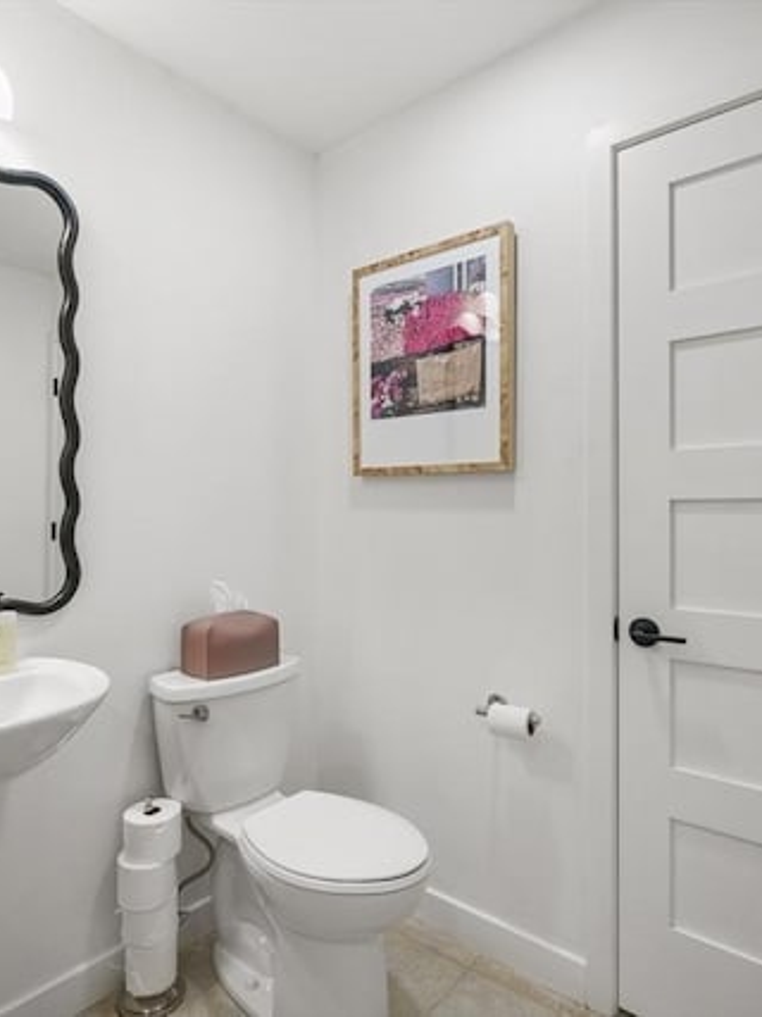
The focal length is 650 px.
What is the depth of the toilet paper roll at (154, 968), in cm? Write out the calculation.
Opposite edges: (150, 943), (150, 996)
True size ≈ 12.7 cm
Size in the image = 996 - 943 = 53 px
Depth = focal length * true size / size in the image = 650 * 12.7 / 53 = 155.8 cm
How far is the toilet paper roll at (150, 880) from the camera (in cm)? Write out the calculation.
Opposite edges: (116, 883), (177, 883)
True size ≈ 14.3 cm
Size in the image = 177 - 116 = 61 px
Depth = focal length * true size / size in the image = 650 * 14.3 / 61 = 152.4 cm
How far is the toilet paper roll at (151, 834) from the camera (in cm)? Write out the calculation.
Opposite edges: (150, 798), (150, 864)
True size ≈ 15.7 cm
Size in the image = 864 - 798 = 66 px
Depth = focal length * true size / size in the image = 650 * 15.7 / 66 = 154.6 cm
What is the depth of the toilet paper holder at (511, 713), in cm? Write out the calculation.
Opposite edges: (478, 704), (537, 731)
True size ≈ 17.0 cm
Size in the image = sqrt((537 - 478)^2 + (731 - 704)^2) = 65 px
Depth = focal length * true size / size in the image = 650 * 17.0 / 65 = 170.0 cm
